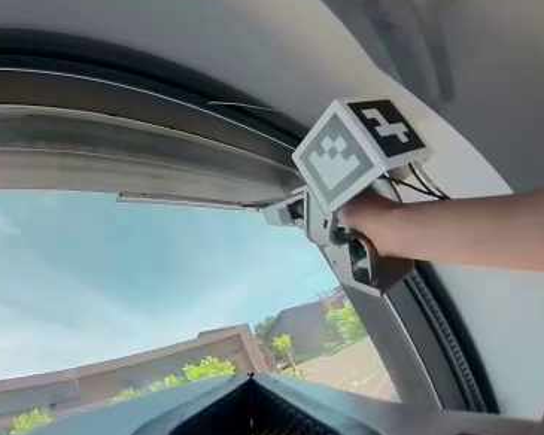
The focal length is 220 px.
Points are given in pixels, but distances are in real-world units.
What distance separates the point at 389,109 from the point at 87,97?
376 millimetres

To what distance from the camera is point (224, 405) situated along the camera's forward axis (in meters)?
0.066

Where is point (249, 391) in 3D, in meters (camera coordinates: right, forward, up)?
(-0.009, 0.080, -0.076)

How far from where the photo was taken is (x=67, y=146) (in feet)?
0.936

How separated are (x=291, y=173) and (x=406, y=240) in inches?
21.52

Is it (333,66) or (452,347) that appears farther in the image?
(333,66)

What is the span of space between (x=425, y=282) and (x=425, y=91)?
444 mm

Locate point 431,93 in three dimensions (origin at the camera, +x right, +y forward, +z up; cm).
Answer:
(37.2, 46.8, 30.7)

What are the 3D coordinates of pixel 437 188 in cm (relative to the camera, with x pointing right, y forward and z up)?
(35.5, 44.5, 7.6)

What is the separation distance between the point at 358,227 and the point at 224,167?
416mm

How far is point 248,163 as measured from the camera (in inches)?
23.51

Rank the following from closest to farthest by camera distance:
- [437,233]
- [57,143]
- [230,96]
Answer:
[437,233]
[57,143]
[230,96]

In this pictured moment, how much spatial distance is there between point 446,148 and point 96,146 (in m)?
0.673

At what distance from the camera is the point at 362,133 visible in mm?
152

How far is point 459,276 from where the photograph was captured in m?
0.393

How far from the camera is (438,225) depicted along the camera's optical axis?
171mm

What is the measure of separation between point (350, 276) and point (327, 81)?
1.705ft

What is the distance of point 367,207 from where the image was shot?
20.1 cm

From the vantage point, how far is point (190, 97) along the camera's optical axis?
32.5 cm

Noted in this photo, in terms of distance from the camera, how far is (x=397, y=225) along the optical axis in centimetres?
18.7

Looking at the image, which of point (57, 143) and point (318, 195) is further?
point (57, 143)

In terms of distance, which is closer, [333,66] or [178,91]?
[178,91]

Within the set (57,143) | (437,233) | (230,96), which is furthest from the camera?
(230,96)
